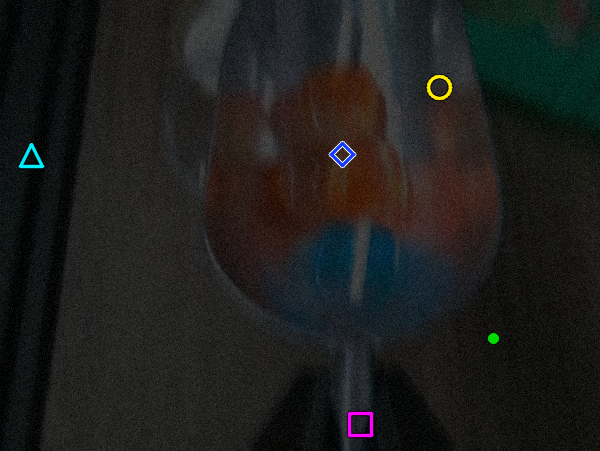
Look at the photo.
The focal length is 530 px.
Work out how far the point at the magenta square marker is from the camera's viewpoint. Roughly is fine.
3 in

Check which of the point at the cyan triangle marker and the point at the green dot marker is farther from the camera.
The point at the cyan triangle marker

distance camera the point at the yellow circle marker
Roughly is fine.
5 in

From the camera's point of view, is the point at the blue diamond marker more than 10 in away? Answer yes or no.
No

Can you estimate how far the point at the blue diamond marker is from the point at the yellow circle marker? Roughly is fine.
1 in

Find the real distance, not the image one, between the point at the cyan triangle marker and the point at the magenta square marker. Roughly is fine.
11 in

